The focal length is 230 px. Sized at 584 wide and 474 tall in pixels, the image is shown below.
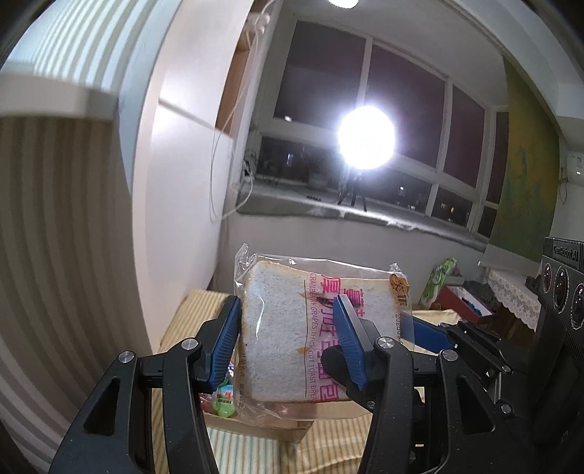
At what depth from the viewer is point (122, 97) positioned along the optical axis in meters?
0.155

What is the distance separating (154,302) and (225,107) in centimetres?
71.5

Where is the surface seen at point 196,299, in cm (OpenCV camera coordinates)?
(-20.9, 13.3, 47.8)

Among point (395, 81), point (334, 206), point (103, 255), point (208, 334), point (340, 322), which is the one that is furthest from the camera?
point (395, 81)

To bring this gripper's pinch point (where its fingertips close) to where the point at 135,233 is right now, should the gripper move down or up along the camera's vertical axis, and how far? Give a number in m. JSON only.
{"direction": "up", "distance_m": 0.045}

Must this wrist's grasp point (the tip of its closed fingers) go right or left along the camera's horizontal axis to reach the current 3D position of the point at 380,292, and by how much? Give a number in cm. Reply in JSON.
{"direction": "right", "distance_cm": 6.0}

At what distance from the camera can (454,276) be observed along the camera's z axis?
968 mm

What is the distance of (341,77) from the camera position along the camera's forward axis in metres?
1.332

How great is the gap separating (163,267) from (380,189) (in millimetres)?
1696

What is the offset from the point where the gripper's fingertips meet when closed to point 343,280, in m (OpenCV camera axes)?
(0.034, -0.011, 0.002)

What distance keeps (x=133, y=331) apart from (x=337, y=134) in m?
1.629

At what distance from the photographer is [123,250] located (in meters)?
0.218

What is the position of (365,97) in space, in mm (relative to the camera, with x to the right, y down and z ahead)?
(604, -1121, 1395)

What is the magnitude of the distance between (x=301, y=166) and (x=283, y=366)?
5.239ft

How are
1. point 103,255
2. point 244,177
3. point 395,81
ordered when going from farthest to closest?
point 395,81, point 244,177, point 103,255

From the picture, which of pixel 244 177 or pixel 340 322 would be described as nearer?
pixel 340 322

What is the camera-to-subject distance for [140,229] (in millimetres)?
233

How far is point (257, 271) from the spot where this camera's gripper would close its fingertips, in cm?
2.5

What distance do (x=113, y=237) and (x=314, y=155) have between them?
1.528m

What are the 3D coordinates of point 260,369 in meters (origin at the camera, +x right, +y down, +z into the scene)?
(-0.013, 0.060, 0.094)

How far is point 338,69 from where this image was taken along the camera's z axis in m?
1.303

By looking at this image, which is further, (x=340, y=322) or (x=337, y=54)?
(x=337, y=54)

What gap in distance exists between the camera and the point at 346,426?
0.243m

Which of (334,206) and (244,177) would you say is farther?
(244,177)

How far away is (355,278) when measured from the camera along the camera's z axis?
5.34 inches

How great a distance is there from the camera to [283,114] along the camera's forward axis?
1420 millimetres

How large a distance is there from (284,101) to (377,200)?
104.5 centimetres
